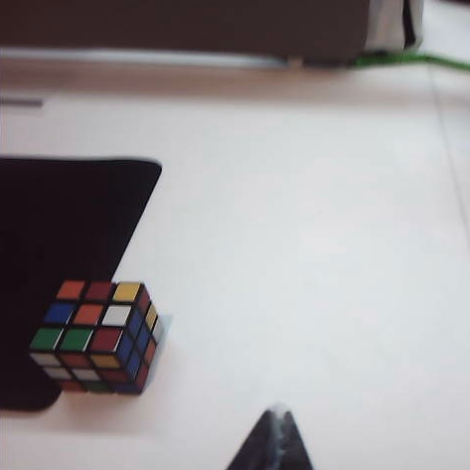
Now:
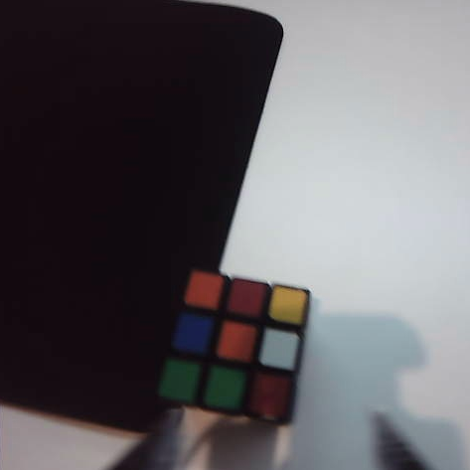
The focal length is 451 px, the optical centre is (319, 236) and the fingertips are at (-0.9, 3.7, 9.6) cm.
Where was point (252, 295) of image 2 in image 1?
[103, 289]
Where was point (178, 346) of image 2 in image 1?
[48, 320]
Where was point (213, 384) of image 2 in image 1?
[67, 337]
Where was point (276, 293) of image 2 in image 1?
[119, 286]
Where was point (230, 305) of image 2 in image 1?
[87, 295]
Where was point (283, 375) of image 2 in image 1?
[116, 329]
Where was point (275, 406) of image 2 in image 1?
[109, 345]
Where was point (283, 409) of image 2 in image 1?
[113, 348]
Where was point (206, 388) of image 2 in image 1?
[62, 340]
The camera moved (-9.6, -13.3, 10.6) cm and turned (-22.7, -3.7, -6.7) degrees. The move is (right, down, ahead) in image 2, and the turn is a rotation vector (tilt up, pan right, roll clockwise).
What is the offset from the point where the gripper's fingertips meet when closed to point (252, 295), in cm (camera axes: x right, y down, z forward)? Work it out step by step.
Match in image 1: (103, 289)
Lens distortion: small
Corrected for the turn = (103, 289) rotated by (22.7, 3.7, 6.7) degrees = (135, 83)
Shift in y = 83 - 295 = -212 px
Pixels from centre = 83 - 236 = -153 px
Depth = (focal length · move down - pixels from centre · move ahead) / shift = (451 · (-13.3) - (-153) · 10.6) / (-212) = (-5998.3 - (-1621.8)) / (-212) = -4376.5 / (-212) = 20.6 cm
Right of the camera = (x - centre x) · depth / focal length = (252 - 319) · 20.6 / 451 = -3.1 cm
Down from the camera = (y - centre y) · depth / focal length = (295 - 236) · 20.6 / 451 = 2.7 cm
From the fingertips = (right, down, depth) - fingertips = (-3.1, 2.7, 20.6) - (-0.9, 3.7, 9.6) = (-2.2, -1.0, 11.0) cm
Between the fingers? no
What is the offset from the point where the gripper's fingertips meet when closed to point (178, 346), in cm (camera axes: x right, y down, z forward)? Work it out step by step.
Match in image 1: (48, 320)
Lens distortion: small
Corrected for the turn = (48, 320) rotated by (22.7, 3.7, 6.7) degrees = (84, 109)
Shift in y = 109 - 346 = -237 px
Pixels from centre = 109 - 236 = -127 px
Depth = (focal length · move down - pixels from centre · move ahead) / shift = (451 · (-13.3) - (-127) · 10.6) / (-237) = (-5998.3 - (-1346.2)) / (-237) = -4652.1 / (-237) = 19.6 cm
Right of the camera = (x - centre x) · depth / focal length = (178 - 319) · 19.6 / 451 = -6.1 cm
Down from the camera = (y - centre y) · depth / focal length = (346 - 236) · 19.6 / 451 = 4.8 cm
From the fingertips = (right, down, depth) - fingertips = (-6.1, 4.8, 19.6) - (-0.9, 3.7, 9.6) = (-5.2, 1.1, 10.0) cm
Between the fingers? no
